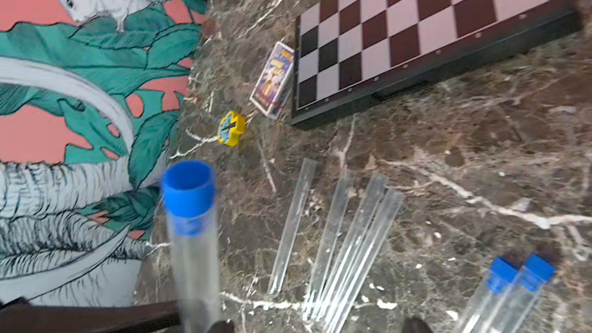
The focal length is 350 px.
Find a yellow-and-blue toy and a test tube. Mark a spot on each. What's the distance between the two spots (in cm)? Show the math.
Yellow-and-blue toy: pixel (234, 124), depth ≈ 54.1 cm
Test tube: pixel (189, 179), depth ≈ 10.6 cm
Gap in the image plane ≈ 8.5 cm
Depth gap = 54.1 - 10.6 = 43.5 cm
Distance = √(gap in the image plane² + depth gap²) = √(8.5² + 43.5²) = 44.3 cm
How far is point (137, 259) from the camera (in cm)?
72.8
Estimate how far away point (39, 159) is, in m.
0.618
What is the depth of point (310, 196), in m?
0.402
